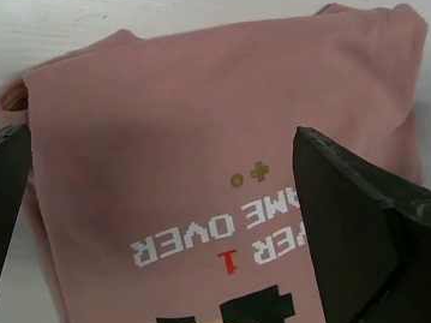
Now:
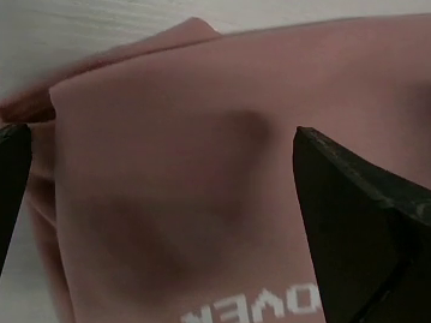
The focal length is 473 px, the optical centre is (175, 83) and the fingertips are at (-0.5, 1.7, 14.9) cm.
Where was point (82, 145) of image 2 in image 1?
[48, 120]
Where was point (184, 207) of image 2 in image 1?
[125, 162]
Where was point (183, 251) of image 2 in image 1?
[127, 196]
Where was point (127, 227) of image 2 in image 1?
[85, 180]
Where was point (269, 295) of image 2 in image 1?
[196, 227]
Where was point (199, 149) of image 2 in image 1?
[132, 118]
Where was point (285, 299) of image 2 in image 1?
[208, 228]
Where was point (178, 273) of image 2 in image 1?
[127, 212]
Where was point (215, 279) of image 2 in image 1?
[155, 215]
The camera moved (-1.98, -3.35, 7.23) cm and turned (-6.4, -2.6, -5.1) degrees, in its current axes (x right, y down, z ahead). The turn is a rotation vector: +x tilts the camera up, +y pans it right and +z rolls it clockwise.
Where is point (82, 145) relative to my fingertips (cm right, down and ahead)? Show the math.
Match in image 1: (48, 120)
Lens distortion: small
Corrected for the turn = (48, 120) rotated by (6.4, 2.6, 5.1) degrees = (70, 57)
Disparity in y = 57 - 145 = -88 px
Pixels from centre = 57 - 83 = -26 px
Depth = (focal length * move down - pixels from centre * move ahead) / disparity = (473 * (-3.35) - (-26) * 7.23) / (-88) = (-1584.55 - (-187.98)) / (-88) = -1396.57 / (-88) = 15.9 cm
Right of the camera = (x - centre x) * depth / focal length = (82 - 175) * 15.9 / 473 = -3.1 cm
Down from the camera = (y - centre y) * depth / focal length = (145 - 83) * 15.9 / 473 = 2.1 cm
From the fingertips = (right, down, depth) - fingertips = (-3.1, 2.1, 15.9) - (-0.5, 1.7, 14.9) = (-2.6, 0.4, 1.0) cm
Would the fingertips close on that exact spot? maybe
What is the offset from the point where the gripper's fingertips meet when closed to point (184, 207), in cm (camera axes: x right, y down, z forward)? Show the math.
Match in image 1: (125, 162)
Lens distortion: small
Corrected for the turn = (125, 162) rotated by (6.4, 2.6, 5.1) degrees = (143, 105)
Disparity in y = 105 - 207 = -102 px
Pixels from centre = 105 - 83 = 22 px
Depth = (focal length * move down - pixels from centre * move ahead) / disparity = (473 * (-3.35) - 22 * 7.23) / (-102) = (-1584.55 - 159.06) / (-102) = -1743.61 / (-102) = 17.1 cm
Right of the camera = (x - centre x) * depth / focal length = (184 - 175) * 17.1 / 473 = 0.3 cm
Down from the camera = (y - centre y) * depth / focal length = (207 - 83) * 17.1 / 473 = 4.5 cm
From the fingertips = (right, down, depth) - fingertips = (0.3, 4.5, 17.1) - (-0.5, 1.7, 14.9) = (0.8, 2.8, 2.2) cm
Would the fingertips close on that exact spot? no
